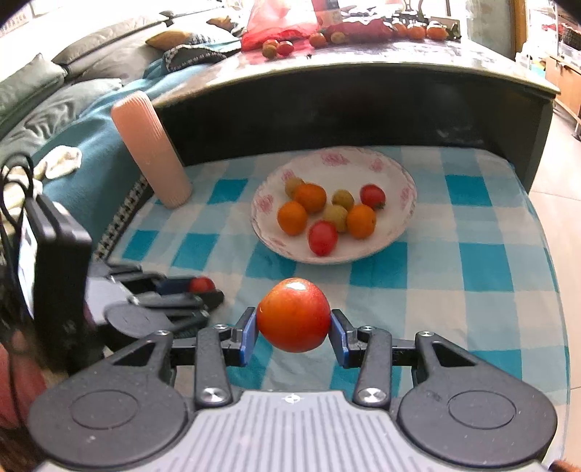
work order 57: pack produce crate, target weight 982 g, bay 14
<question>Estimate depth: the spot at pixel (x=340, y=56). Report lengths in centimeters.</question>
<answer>29.4 cm</answer>
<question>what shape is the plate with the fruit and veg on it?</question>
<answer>the plate is round.</answer>
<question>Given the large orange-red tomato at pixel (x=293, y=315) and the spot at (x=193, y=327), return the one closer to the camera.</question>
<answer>The large orange-red tomato at pixel (x=293, y=315)</answer>
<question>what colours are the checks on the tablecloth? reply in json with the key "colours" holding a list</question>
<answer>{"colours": ["blue", "white"]}</answer>
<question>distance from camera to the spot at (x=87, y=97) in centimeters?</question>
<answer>62.0 cm</answer>
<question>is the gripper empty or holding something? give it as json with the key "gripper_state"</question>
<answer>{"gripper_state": "holding something"}</answer>
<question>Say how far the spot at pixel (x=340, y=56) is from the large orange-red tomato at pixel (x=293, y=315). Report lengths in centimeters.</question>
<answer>34.8 cm</answer>
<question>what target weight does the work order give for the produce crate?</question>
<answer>982 g</answer>
